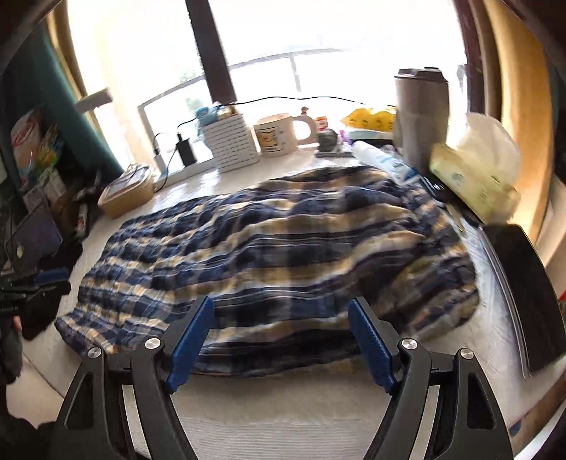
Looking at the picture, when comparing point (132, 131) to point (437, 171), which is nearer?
point (437, 171)

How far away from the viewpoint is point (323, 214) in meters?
0.166

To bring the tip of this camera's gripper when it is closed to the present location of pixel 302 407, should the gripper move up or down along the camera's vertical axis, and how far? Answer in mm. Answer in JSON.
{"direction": "down", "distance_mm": 76}

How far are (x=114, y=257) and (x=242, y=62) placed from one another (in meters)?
1.939

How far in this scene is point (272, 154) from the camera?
0.443m

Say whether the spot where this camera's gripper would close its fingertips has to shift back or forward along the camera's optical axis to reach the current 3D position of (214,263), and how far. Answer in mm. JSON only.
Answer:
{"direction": "forward", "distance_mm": 66}

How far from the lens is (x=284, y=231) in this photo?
0.166 metres

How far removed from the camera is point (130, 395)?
13.3cm

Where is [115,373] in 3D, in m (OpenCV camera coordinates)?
(-0.060, 0.047, 0.051)

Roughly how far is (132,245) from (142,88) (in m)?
2.166

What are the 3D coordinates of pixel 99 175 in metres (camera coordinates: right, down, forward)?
(-0.531, -0.197, 0.448)

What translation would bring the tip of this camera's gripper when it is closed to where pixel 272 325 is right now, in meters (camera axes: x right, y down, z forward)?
(-0.006, 0.017, 0.004)

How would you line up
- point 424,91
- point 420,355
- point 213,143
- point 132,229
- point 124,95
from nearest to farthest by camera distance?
point 420,355 < point 424,91 < point 132,229 < point 213,143 < point 124,95

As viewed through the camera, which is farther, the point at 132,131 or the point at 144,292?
the point at 132,131

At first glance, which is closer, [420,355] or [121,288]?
[420,355]

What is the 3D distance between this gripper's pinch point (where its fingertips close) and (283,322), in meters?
0.015

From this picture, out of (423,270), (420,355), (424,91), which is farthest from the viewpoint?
(424,91)

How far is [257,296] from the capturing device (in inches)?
5.78

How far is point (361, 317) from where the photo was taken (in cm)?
9.1

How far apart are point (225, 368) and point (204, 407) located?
4.4 centimetres

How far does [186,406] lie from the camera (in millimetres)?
127

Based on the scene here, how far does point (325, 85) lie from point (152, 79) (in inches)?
65.20

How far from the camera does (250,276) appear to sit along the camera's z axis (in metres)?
0.157

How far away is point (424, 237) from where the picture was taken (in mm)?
125

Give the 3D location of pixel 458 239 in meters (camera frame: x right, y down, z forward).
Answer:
(0.119, -0.002, 0.110)

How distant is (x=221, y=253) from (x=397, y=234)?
149 mm
